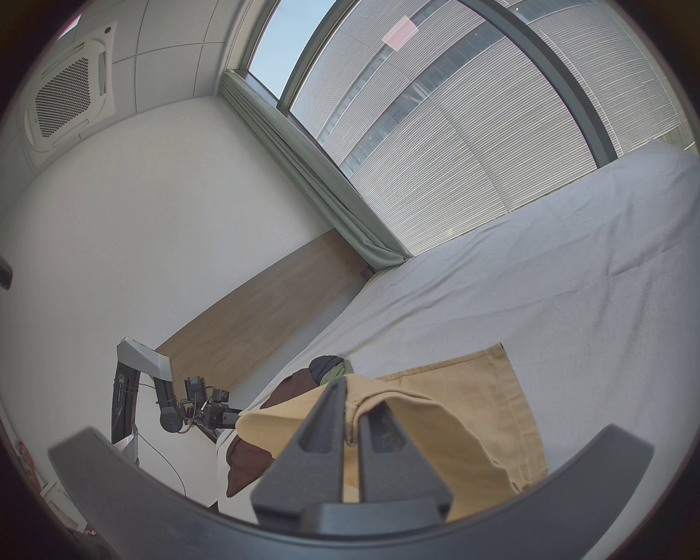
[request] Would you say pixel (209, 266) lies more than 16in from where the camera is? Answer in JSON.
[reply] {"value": true}
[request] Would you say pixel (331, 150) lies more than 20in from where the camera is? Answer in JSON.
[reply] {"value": true}
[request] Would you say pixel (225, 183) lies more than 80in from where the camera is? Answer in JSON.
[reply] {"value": false}
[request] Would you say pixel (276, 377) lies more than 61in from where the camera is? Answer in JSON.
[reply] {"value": false}
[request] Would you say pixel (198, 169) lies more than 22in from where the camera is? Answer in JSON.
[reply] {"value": true}
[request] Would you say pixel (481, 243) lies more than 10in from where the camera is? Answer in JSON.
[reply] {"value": true}
